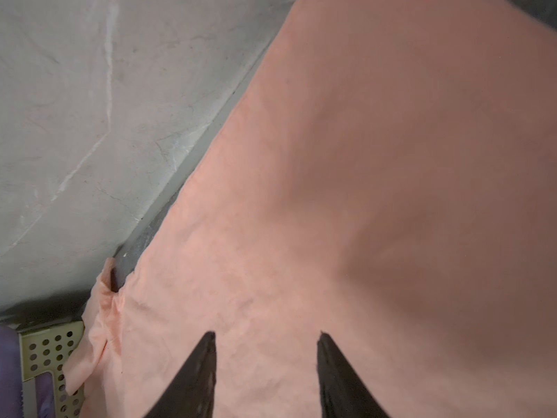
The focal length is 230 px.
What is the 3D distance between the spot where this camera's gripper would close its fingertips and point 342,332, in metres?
0.047

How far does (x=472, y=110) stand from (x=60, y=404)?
60.1 centimetres

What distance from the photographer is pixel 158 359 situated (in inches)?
9.42

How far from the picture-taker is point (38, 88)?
130 millimetres

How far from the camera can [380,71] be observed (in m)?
0.109

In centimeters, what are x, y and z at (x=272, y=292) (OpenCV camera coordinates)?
(-0.5, 4.9, 14.8)

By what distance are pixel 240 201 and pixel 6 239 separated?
0.267m

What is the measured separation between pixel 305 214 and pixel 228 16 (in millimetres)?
123

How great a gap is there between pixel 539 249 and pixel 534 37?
65 mm

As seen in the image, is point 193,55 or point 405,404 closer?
point 405,404

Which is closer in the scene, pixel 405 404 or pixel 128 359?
pixel 405 404

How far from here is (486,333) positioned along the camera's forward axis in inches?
3.49

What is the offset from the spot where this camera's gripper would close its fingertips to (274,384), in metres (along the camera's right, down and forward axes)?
(0.004, 0.053, 0.053)

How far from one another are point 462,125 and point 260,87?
111 mm

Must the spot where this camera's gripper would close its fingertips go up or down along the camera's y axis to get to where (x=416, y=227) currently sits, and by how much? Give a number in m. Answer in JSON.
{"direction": "up", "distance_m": 0.043}

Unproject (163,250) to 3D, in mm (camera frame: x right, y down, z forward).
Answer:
(-118, 39, 232)

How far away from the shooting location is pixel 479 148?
0.089 m

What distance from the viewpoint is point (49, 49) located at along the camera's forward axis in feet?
0.387

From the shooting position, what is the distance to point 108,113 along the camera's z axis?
0.530ft

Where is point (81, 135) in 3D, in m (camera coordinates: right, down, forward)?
(-0.147, -0.052, 0.166)

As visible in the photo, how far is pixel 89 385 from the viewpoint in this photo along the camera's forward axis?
386 mm

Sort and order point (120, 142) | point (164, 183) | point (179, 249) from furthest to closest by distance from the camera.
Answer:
point (164, 183) > point (179, 249) > point (120, 142)

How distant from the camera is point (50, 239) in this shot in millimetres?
258

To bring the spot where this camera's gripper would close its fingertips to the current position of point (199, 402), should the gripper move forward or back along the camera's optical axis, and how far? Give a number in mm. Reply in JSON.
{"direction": "back", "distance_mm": 22}

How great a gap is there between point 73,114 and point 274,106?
0.449 ft

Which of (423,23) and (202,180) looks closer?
(423,23)

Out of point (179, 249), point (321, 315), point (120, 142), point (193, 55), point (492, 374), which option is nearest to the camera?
point (492, 374)
